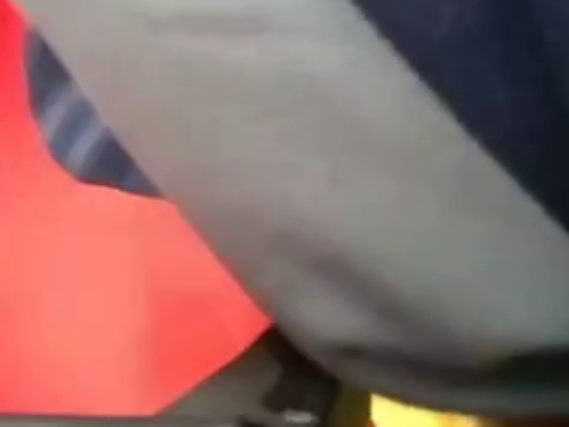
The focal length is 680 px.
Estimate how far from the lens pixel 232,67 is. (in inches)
approx. 2.6 inches
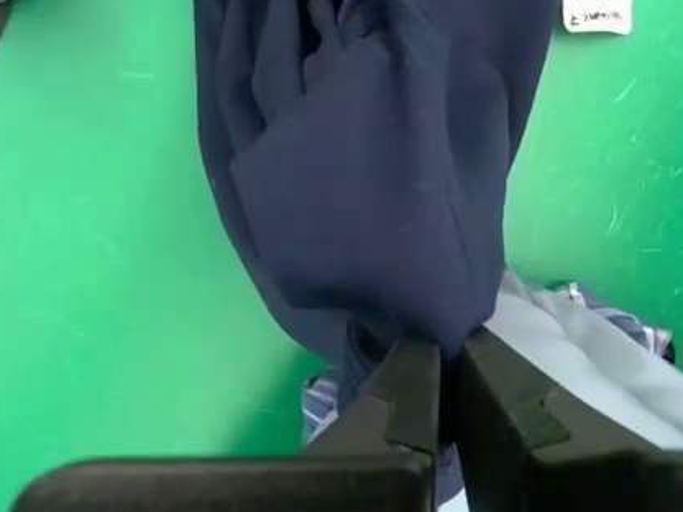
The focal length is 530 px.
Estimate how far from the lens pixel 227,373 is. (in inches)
approx. 12.1 inches
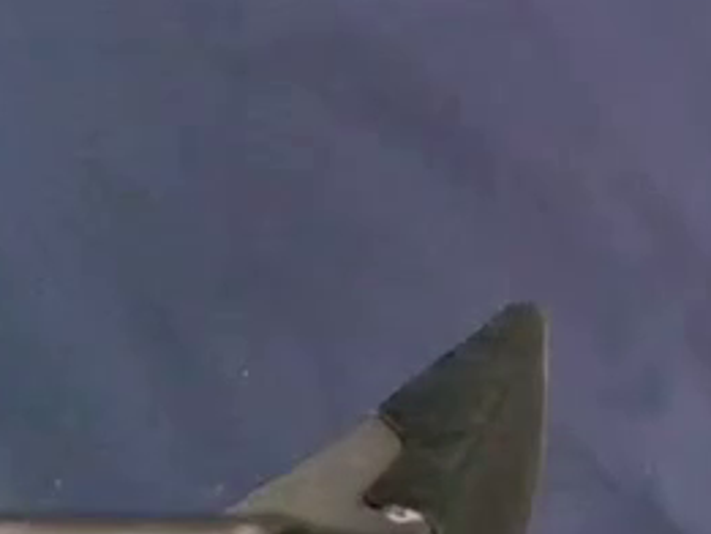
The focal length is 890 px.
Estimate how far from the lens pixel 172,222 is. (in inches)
approx. 9.0 inches
